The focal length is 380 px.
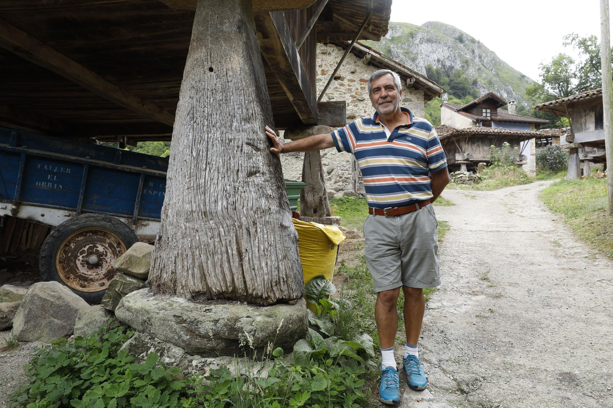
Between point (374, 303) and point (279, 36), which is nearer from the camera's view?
point (279, 36)

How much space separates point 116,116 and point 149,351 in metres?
5.56

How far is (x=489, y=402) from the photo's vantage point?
2.05 metres

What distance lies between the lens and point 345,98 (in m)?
11.7

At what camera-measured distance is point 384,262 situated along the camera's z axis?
7.30 feet

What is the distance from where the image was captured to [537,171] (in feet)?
80.5

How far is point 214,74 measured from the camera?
2238 millimetres

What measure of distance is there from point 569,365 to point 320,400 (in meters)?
1.73

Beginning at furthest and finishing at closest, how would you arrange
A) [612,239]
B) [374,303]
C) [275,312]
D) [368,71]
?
[368,71], [612,239], [374,303], [275,312]

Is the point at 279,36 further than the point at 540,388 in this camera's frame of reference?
Yes

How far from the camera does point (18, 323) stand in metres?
2.84

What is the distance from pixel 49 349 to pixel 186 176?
1453 mm

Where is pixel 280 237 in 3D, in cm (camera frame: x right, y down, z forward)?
(-15, 19, 216)

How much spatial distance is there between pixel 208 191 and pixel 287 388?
1106mm

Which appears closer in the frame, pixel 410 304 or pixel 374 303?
pixel 410 304

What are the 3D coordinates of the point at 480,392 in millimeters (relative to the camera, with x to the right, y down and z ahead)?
(997, 1085, 2150)

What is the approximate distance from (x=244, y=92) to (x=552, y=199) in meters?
11.8

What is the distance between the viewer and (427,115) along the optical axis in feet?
160

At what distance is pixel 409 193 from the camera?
2.17 meters

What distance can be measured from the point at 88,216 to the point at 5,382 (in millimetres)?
2331

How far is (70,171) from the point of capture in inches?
180

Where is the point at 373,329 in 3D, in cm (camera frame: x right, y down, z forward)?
(50, 93, 279)

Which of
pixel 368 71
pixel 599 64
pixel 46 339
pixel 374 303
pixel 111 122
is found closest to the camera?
pixel 46 339
